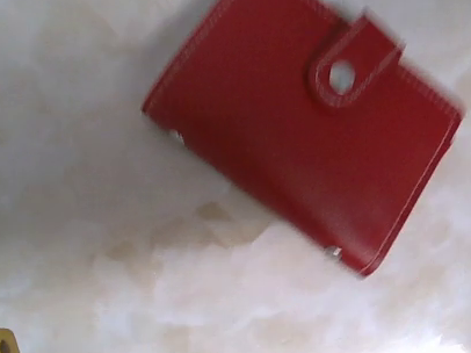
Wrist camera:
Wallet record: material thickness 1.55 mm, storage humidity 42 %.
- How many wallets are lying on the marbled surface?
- There is one wallet.
- Could you tell me the width of the closed red wallet located at 302,115, in centimetres? Round it.
- 10 cm
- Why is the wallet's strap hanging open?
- It isn't; the strap is fastened shut.
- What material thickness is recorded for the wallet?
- 1.55 mm
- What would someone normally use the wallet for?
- Carrying cards and money.
